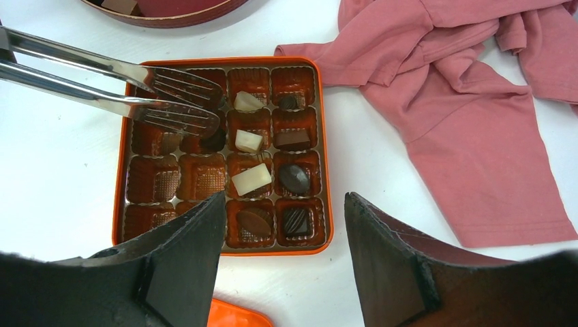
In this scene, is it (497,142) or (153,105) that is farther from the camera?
(497,142)

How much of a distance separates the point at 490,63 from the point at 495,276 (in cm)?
39.7

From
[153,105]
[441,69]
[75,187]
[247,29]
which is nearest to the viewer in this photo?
[153,105]

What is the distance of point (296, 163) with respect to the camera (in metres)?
0.29

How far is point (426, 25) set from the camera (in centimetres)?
31.0

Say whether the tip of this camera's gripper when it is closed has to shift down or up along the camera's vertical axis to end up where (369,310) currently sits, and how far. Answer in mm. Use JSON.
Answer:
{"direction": "down", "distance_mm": 36}

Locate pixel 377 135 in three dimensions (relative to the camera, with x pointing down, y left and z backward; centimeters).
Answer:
(-3.3, -10.0, -32.8)

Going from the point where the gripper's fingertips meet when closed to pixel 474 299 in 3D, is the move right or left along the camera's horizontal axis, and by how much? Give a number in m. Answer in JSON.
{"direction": "right", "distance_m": 0.034}

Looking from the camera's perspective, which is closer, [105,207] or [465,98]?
[105,207]

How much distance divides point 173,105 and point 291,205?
0.14 metres

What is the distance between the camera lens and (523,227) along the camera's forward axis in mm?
303

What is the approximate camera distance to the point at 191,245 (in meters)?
0.10

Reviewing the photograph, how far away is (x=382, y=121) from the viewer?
1.089 feet

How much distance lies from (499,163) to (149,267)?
364mm

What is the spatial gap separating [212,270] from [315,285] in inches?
7.63

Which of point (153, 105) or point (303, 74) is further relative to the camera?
point (303, 74)

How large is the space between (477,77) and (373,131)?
5.22 inches

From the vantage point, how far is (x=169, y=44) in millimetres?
348

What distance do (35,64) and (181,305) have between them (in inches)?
15.44

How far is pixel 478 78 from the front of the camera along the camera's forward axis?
12.92 inches

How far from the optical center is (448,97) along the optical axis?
1.072 feet

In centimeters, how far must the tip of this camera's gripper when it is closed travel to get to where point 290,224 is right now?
13.9

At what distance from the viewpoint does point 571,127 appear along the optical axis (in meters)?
0.34

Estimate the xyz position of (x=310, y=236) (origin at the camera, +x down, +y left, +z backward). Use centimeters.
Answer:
(6.9, -2.2, -28.5)

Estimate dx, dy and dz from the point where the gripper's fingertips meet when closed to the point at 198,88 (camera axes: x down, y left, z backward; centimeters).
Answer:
(-8.4, 7.7, -10.9)

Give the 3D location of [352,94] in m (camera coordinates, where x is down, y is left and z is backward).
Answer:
(-0.081, -0.074, -0.339)

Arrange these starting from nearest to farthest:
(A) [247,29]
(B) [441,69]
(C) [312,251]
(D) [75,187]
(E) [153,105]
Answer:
(E) [153,105] → (C) [312,251] → (D) [75,187] → (B) [441,69] → (A) [247,29]
